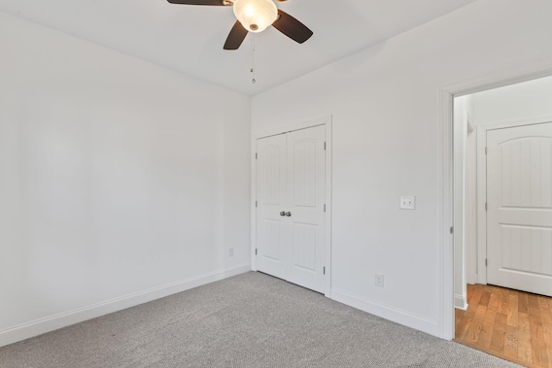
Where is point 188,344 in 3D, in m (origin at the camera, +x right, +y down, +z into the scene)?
(-0.71, 1.29, 2.06)

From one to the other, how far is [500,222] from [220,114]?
12.8 feet

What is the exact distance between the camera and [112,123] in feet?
8.69

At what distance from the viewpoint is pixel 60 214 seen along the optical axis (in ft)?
7.60

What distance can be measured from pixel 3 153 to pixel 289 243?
9.65 feet

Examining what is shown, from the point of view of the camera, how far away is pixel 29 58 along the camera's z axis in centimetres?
220

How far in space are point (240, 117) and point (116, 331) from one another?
2.93 meters

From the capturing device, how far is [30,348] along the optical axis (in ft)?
6.48

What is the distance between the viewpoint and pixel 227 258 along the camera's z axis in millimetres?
3642

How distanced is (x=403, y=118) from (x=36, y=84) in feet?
10.7

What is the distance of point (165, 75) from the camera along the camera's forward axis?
307cm

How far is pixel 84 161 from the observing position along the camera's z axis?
245cm

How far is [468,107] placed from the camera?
331 cm

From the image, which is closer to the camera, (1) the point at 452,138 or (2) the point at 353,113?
(1) the point at 452,138

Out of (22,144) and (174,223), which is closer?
(22,144)

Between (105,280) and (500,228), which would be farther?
(500,228)

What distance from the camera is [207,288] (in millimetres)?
3202

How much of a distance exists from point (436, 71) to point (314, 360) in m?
2.51

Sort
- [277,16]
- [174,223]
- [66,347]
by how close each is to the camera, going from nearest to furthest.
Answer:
[277,16] → [66,347] → [174,223]

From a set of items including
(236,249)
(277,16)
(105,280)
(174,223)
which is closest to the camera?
(277,16)

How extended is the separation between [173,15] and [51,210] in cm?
199

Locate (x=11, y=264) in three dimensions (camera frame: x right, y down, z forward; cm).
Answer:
(-217, 66, 207)

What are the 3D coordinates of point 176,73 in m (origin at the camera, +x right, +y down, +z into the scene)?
(-1.21, -1.34, 3.16)
